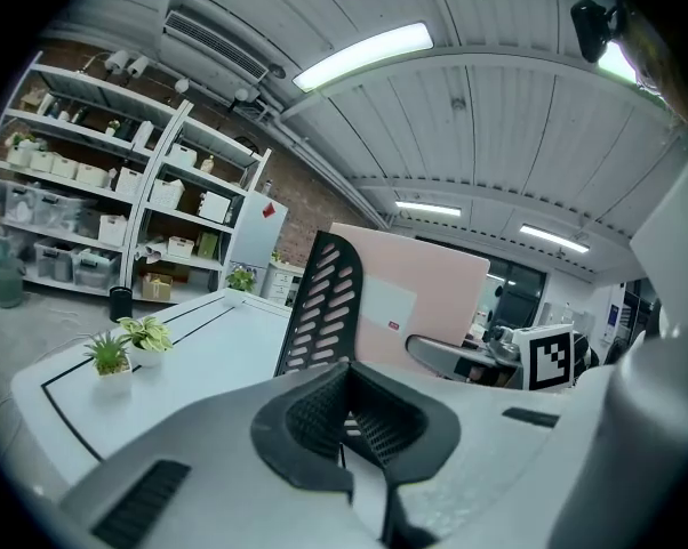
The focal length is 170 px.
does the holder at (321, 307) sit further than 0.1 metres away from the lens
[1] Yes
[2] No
[1] Yes
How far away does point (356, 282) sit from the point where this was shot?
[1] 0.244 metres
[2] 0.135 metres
[1] 0.244 metres
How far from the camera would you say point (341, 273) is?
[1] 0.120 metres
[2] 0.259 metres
[2] 0.259 metres
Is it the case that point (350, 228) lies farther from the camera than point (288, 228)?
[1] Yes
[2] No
[2] No
